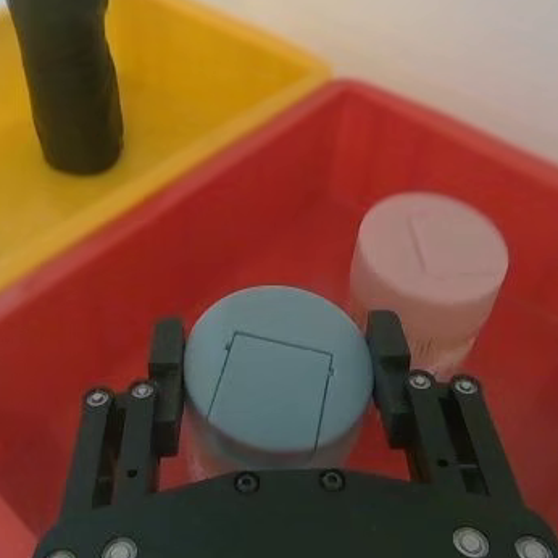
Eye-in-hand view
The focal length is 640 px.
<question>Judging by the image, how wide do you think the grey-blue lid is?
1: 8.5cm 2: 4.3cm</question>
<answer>2: 4.3cm</answer>
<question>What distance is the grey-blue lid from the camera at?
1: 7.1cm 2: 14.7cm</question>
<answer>2: 14.7cm</answer>
